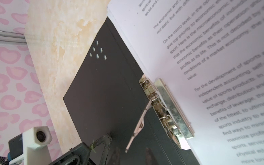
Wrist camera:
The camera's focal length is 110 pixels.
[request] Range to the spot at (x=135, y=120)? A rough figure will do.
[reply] 17 cm
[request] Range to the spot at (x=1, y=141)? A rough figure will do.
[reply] 39 cm
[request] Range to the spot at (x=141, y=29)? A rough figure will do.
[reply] 14 cm
